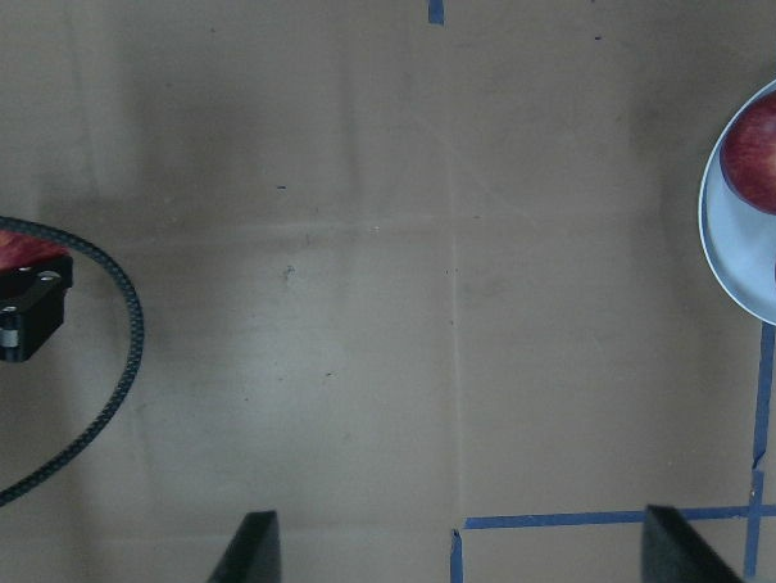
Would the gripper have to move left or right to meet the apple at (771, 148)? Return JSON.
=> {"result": "right"}
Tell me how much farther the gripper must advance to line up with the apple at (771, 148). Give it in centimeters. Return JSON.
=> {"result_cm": 19.7}
